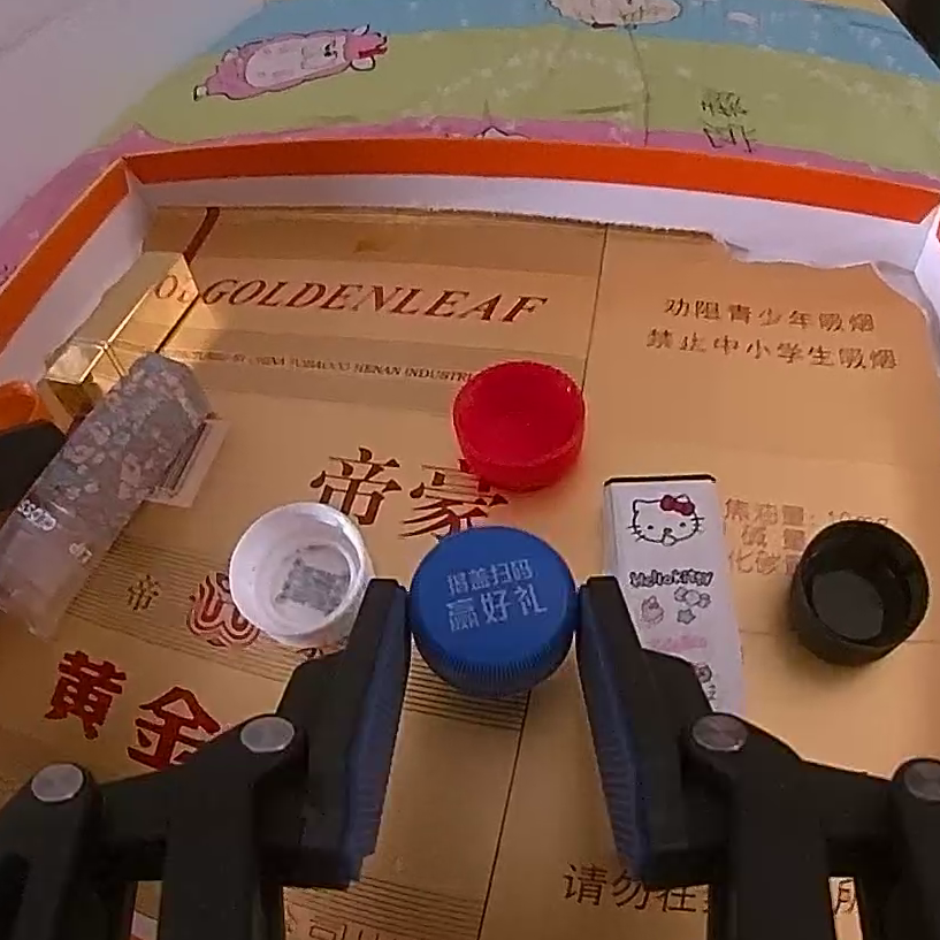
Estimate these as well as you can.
shallower of the black cap near (858, 580) and the red cap near (519, 414)	The black cap
estimated width of the red cap near (519, 414)	3 centimetres
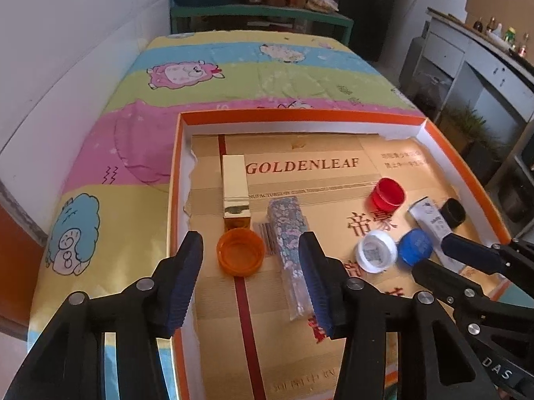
shallower of the orange cap near (240, 246) and the orange-rimmed cardboard tray near (242, 358)	The orange-rimmed cardboard tray
estimated width of the orange cap near (240, 246)	3 centimetres
